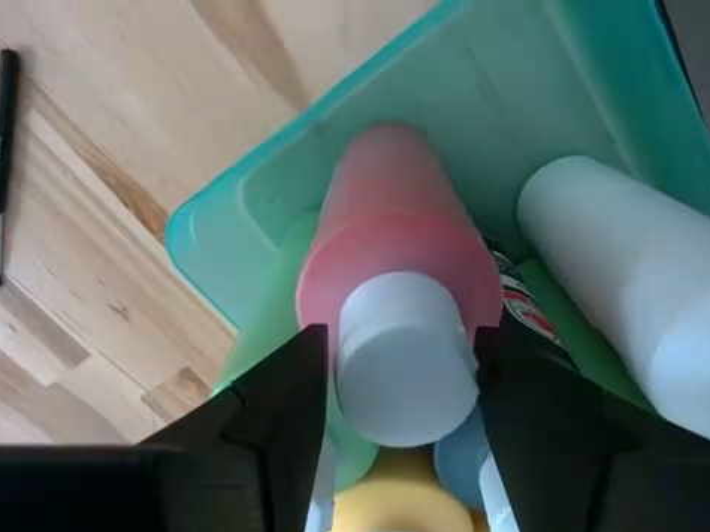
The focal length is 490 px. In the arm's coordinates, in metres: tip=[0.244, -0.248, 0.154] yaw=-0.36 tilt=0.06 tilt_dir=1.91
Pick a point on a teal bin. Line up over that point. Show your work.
Teal bin: at (535, 103)
Where the gripper would land: (403, 357)
Error right in the picture ≈ 0.066 m
Error up in the picture ≈ 0.060 m
Picture right, in the arm's axes = (cos(yaw), sin(yaw)) = (cos(-0.36), sin(-0.36)) = (0.936, -0.352)
Picture up, in the arm's axes = (-sin(yaw), cos(yaw)) = (0.352, 0.936)
Move = error right × picture right + error up × picture up = 0.066 × (0.936, -0.352) + 0.060 × (0.352, 0.936) = (0.083, 0.033) m
Target = tip + move = (0.244, -0.248) + (0.083, 0.033) = (0.327, -0.215) m
Length of the move = √(0.083² + 0.033²) = 0.089 m
Already lined up (within 0.02 m)? 0.089 ≥ 0.02, so no
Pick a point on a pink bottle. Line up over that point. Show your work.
Pink bottle: at (393, 256)
Where the gripper would land: (403, 357)
Error right in the picture ≈ -0.002 m
Error up in the picture ≈ 0.023 m
Picture right, in the arm's axes = (cos(yaw), sin(yaw)) = (cos(-0.36), sin(-0.36)) = (0.936, -0.352)
Picture up, in the arm's axes = (-sin(yaw), cos(yaw)) = (0.352, 0.936)
Move = error right × picture right + error up × picture up = -0.002 × (0.936, -0.352) + 0.023 × (0.352, 0.936) = (0.006, 0.022) m
Target = tip + move = (0.244, -0.248) + (0.006, 0.022) = (0.250, -0.226) m
Length of the move = √(0.006² + 0.022²) = 0.023 m
Already lined up (within 0.02 m)? 0.023 ≥ 0.02, so no
